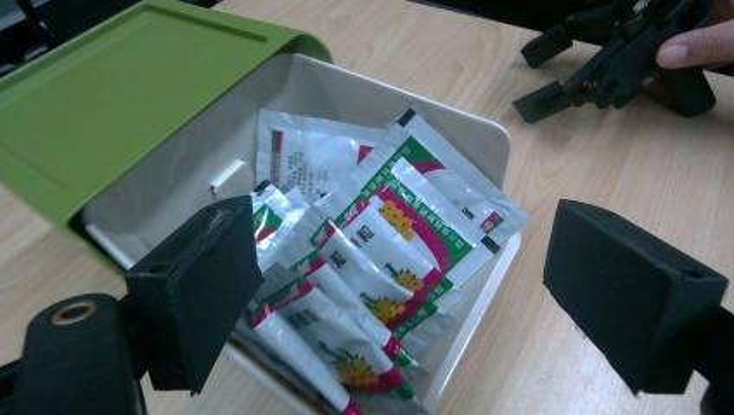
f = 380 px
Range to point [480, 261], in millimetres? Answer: Looks like 194 mm.
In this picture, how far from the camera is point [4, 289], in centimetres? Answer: Around 26.9 cm.
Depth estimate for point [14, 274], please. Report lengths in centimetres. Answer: It's 27.6 cm away.
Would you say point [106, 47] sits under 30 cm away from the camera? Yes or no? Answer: yes
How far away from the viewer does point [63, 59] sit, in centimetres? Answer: Point [63, 59] sits about 20.9 cm away.
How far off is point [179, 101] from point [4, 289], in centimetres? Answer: It comes to 22.8 cm.
